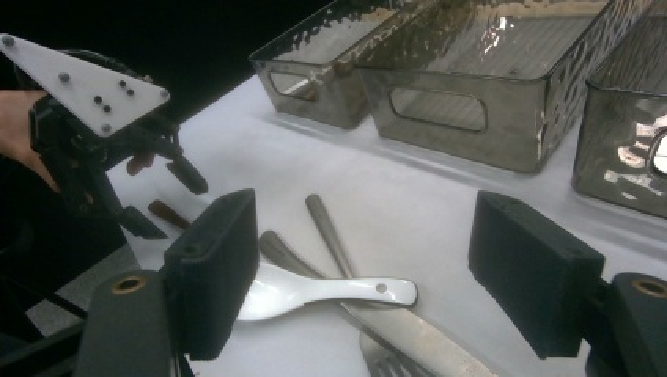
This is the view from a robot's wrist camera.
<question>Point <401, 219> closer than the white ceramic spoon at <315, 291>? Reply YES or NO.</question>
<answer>NO</answer>
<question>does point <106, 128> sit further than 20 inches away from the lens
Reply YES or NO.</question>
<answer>NO</answer>
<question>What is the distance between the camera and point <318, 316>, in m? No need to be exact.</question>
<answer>approx. 0.22 meters</answer>
